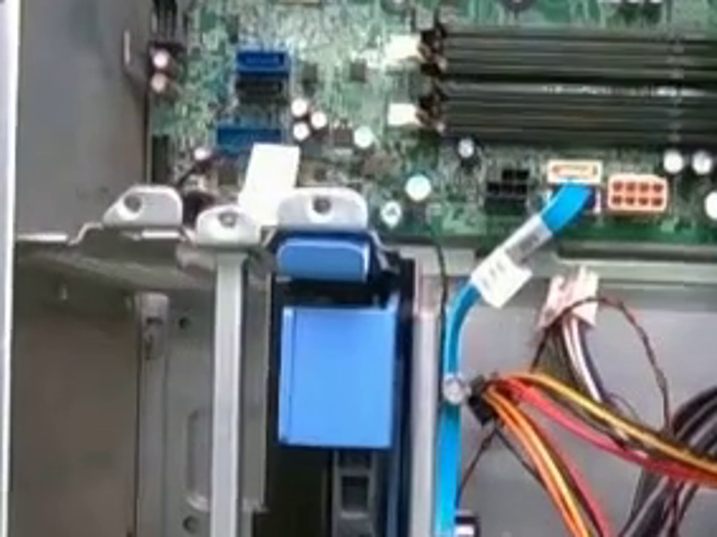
* **point <586, 64> camera distance:** 32.7 cm.
* **camera depth of point <616, 158>:** 32.9 cm.
* **true distance point <586, 64> to point <426, 467>:** 17.7 cm.
* **depth order point <426, 467> vs point <69, 229> - farther:** Point <69, 229>.
* **more distant of point <31, 393> / point <401, 515>:** Point <31, 393>.
* **point-to-point distance point <69, 229>–point <616, 158>:** 17.1 cm.
